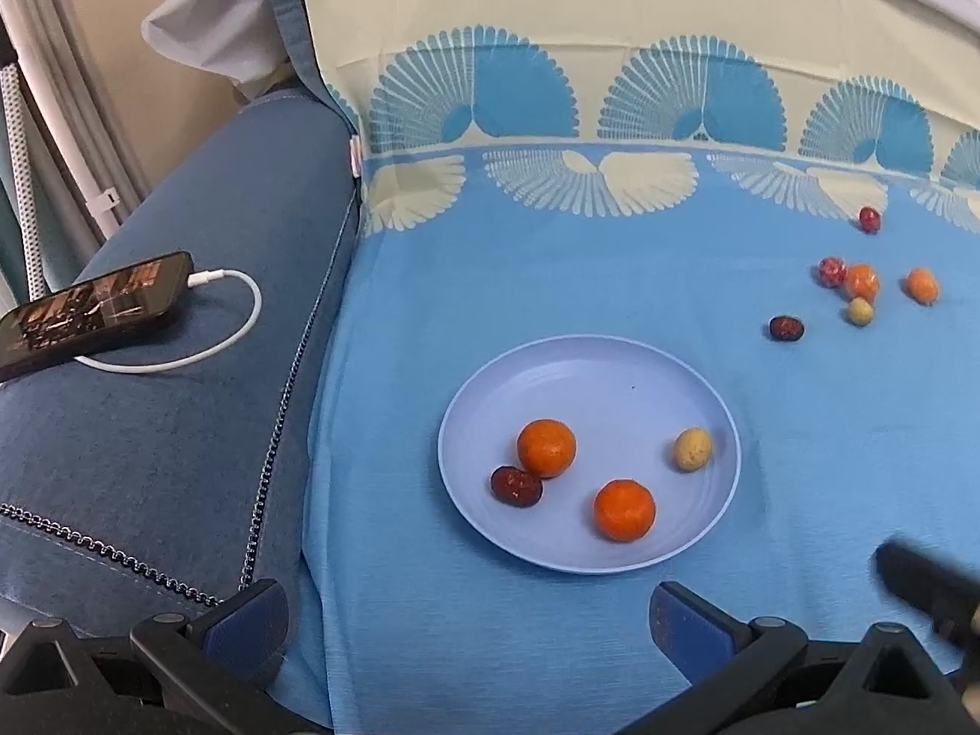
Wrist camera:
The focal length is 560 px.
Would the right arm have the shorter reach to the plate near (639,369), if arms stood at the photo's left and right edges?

yes

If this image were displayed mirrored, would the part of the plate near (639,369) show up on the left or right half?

left

